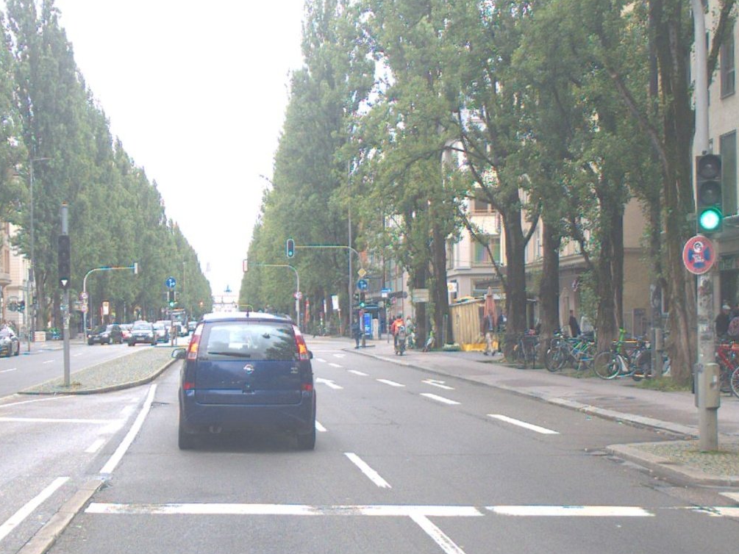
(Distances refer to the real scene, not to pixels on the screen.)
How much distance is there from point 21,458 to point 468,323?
1737 inches

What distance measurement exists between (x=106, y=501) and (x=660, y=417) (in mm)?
11613

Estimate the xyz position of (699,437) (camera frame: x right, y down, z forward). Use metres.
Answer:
(4.47, 2.10, 16.62)

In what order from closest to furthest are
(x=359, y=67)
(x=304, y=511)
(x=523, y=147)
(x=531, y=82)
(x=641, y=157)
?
(x=304, y=511) → (x=641, y=157) → (x=531, y=82) → (x=523, y=147) → (x=359, y=67)

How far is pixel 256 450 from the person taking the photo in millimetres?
13958

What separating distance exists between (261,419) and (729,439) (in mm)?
5973

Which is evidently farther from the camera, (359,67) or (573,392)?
(359,67)

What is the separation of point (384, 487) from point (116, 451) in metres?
4.13

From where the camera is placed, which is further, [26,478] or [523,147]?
[523,147]

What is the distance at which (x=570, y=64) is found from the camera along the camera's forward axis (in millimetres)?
32025

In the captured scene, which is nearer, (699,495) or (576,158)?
(699,495)

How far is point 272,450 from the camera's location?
1388cm

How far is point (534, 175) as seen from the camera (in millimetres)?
34345

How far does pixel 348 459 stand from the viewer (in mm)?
13300

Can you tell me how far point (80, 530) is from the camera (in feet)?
27.7

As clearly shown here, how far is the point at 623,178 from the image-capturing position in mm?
27650

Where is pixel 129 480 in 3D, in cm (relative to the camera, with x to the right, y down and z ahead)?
(-227, 184, 1104)

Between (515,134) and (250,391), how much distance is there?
2699cm

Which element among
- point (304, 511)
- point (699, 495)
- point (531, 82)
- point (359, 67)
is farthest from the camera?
point (359, 67)

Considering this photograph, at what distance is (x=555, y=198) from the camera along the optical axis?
34.0m

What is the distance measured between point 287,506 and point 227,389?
3935 millimetres

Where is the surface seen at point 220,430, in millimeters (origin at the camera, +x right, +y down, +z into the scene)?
(-1716, 1696, 13578)

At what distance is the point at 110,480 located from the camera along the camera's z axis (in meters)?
11.4
